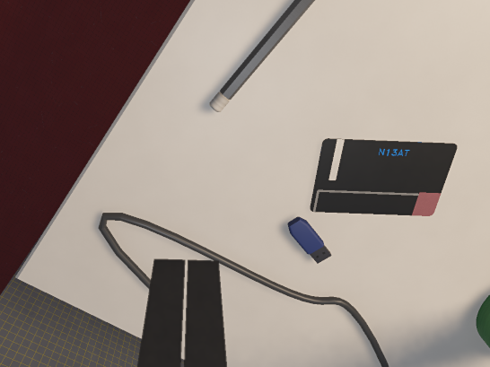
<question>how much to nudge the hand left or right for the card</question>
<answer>It's 125mm to the right.</answer>
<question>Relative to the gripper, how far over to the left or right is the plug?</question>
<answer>Something like 81mm to the right.</answer>
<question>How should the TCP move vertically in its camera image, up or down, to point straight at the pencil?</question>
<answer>That's a move up.</answer>
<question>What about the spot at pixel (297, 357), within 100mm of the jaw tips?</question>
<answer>No</answer>
